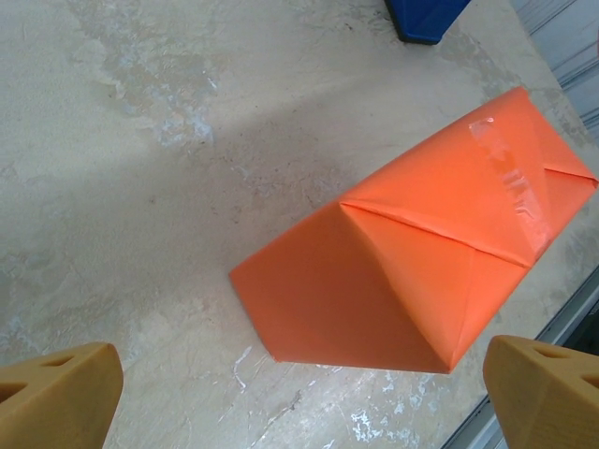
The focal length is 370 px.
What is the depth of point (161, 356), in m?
0.22
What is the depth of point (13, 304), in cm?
19.6
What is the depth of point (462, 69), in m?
0.46
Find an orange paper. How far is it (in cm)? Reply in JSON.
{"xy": [389, 280], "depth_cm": 12.4}
